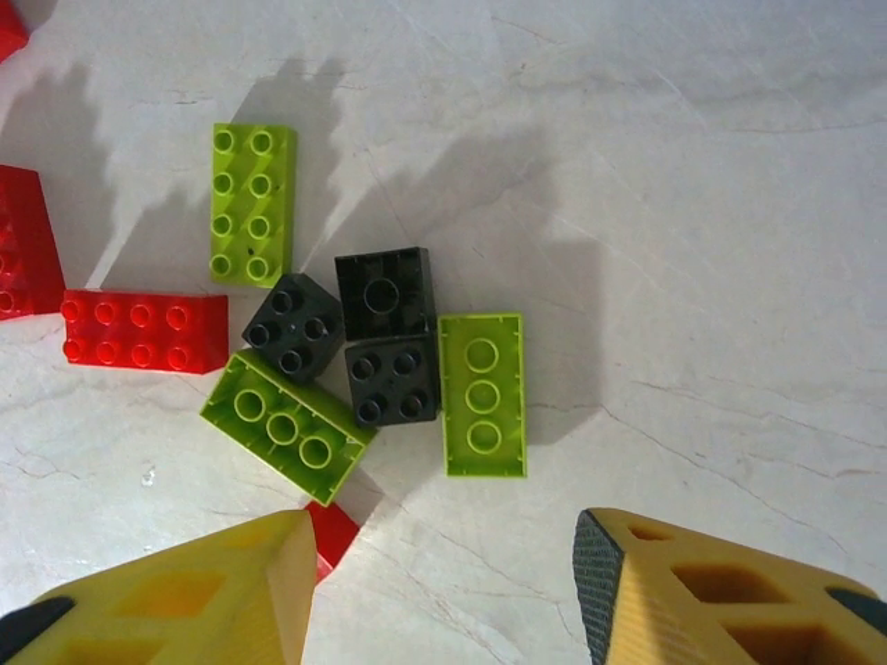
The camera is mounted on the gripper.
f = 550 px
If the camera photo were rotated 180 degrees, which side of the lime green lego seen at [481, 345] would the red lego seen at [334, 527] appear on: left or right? Right
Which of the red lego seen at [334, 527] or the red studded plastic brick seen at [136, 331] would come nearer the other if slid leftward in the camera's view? The red lego
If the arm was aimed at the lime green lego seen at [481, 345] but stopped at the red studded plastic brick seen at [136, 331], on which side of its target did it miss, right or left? Left
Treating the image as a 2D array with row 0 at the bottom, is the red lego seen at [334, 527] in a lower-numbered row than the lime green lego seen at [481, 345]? Yes
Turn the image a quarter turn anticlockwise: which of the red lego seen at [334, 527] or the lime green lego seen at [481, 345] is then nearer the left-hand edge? The lime green lego
